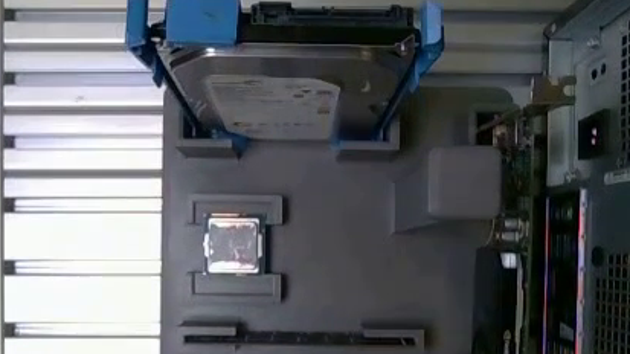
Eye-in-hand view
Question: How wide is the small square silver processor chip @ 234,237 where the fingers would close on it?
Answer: 3.4 cm.

